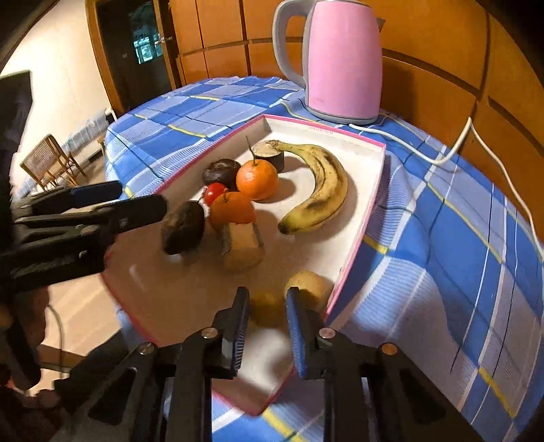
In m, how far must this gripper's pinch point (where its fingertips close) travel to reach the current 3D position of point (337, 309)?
0.052

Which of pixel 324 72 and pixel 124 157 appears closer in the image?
pixel 324 72

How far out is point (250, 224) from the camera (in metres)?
0.152

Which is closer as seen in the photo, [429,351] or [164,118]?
[429,351]

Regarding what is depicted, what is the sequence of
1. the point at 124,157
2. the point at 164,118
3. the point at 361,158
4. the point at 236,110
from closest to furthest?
the point at 361,158, the point at 124,157, the point at 236,110, the point at 164,118

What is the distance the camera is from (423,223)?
0.575 feet

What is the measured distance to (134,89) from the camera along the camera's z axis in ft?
7.417

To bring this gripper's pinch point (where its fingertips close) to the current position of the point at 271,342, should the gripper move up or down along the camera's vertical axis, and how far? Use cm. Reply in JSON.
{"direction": "down", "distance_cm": 3.3}

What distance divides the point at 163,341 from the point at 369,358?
12.9 centimetres

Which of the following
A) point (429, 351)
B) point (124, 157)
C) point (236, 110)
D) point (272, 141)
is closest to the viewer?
point (429, 351)

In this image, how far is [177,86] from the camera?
4.448ft

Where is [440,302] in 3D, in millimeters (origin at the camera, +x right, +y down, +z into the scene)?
(129, 49, 111)

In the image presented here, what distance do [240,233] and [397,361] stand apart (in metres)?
0.120

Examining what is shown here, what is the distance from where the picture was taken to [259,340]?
0.416 feet

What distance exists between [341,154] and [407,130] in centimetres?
20.4

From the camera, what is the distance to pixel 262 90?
45.9cm

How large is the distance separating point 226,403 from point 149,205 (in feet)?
0.399

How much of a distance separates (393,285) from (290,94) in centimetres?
43.3

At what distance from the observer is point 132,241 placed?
0.176 meters

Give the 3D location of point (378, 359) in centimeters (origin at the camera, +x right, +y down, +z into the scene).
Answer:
(4.3, 4.7, 6.2)

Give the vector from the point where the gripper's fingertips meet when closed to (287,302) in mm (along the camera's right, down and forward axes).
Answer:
(10, -2, -22)

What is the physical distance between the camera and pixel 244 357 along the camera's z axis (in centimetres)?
12.0

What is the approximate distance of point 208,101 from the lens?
0.454m

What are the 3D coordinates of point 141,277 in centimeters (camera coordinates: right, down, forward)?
(-11.2, 3.6, 16.0)

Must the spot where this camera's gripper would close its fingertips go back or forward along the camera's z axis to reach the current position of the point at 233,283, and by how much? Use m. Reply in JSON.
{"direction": "forward", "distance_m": 0.024}

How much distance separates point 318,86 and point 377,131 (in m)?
0.124

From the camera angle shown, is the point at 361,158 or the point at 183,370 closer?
the point at 183,370
